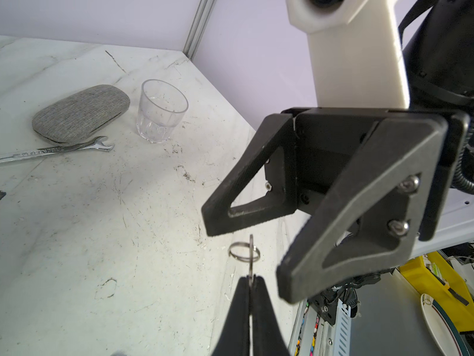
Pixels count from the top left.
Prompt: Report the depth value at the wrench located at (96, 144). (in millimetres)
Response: 336 mm

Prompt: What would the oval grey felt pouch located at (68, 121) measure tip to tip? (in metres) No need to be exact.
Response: 0.15 m

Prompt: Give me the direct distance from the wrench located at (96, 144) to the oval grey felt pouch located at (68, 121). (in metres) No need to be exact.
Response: 0.05 m

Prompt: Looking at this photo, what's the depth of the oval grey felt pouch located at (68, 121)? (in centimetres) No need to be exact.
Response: 30 cm

